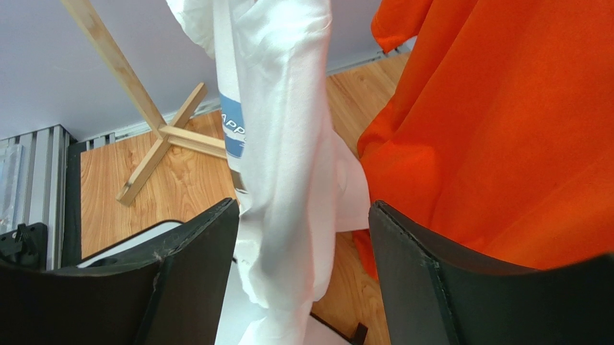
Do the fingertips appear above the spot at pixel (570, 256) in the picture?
Yes.
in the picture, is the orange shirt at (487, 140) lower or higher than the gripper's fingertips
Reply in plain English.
The orange shirt at (487, 140) is higher in the picture.
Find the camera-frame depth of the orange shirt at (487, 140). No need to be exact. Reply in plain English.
The estimated depth of the orange shirt at (487, 140) from the camera is 28 cm.
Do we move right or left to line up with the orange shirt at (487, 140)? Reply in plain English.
To grasp the orange shirt at (487, 140), the jaws have to slide right.
